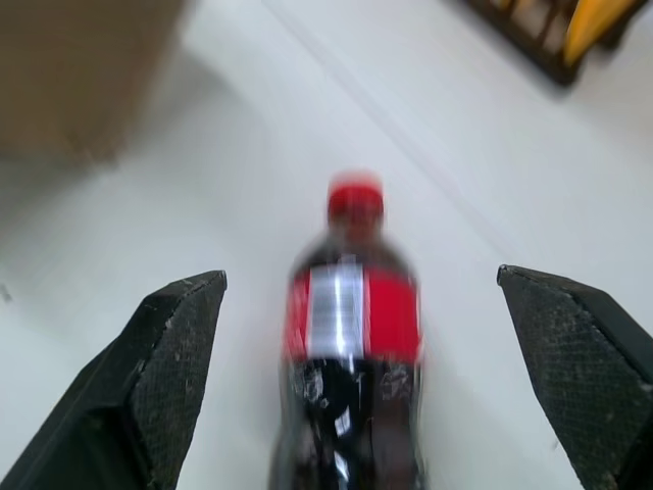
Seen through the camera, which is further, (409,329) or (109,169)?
(109,169)

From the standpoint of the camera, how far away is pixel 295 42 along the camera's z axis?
1.021 feet

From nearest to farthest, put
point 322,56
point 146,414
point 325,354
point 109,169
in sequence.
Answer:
point 146,414, point 325,354, point 109,169, point 322,56

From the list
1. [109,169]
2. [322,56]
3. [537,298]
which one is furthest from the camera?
[322,56]

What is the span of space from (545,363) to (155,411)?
75mm

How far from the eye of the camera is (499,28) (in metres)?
0.356

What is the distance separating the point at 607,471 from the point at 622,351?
2.0 centimetres

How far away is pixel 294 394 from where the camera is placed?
149mm

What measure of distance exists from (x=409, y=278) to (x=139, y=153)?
169mm

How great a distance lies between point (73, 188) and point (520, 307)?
0.223 meters

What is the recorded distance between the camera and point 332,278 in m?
0.157

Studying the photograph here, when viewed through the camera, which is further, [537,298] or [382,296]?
[382,296]

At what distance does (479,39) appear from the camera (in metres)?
0.355

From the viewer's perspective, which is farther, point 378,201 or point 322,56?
point 322,56

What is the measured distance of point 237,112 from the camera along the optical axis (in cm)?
26.4

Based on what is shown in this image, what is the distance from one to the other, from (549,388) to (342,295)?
8.2 centimetres

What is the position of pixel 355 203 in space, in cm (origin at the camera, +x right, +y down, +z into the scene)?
(1.6, -1.9, 18.7)

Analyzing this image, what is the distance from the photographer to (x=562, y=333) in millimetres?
76

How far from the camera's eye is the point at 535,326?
8.6 centimetres

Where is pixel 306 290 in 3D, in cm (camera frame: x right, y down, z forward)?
(-0.6, 1.8, 16.0)

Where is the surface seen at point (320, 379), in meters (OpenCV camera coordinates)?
(0.000, 0.048, 0.142)

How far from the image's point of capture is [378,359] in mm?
143
